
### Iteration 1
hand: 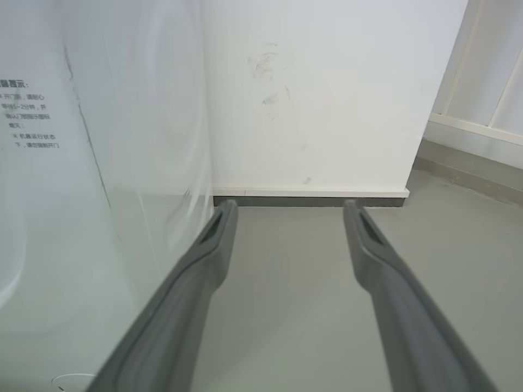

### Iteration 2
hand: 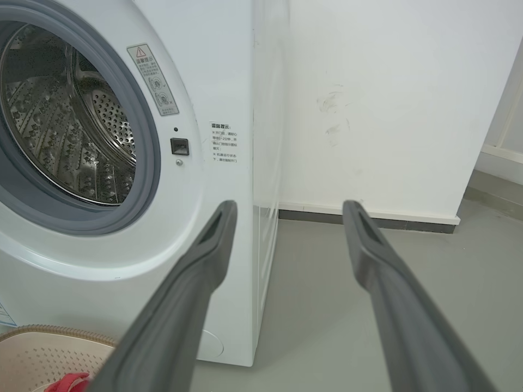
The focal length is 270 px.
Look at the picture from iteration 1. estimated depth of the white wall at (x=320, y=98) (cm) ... 76.6
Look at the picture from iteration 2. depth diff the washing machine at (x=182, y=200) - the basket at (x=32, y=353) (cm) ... -11.3
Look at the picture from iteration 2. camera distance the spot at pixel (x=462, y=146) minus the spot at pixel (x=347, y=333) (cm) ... 18.8
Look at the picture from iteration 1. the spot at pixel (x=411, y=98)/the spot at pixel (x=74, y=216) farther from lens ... spot at pixel (x=411, y=98)
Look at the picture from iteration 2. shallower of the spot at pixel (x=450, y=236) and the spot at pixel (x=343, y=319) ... spot at pixel (x=343, y=319)
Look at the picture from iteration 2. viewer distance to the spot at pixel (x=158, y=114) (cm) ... 34.7
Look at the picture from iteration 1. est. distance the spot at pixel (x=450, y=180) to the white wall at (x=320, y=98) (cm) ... 82.1
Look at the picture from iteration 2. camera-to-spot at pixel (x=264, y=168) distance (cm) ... 45.0
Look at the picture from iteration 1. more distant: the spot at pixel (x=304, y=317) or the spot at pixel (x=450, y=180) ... spot at pixel (x=450, y=180)
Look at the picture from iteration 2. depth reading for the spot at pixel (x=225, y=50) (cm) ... 28.1
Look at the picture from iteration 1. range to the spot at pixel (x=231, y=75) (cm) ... 74.6
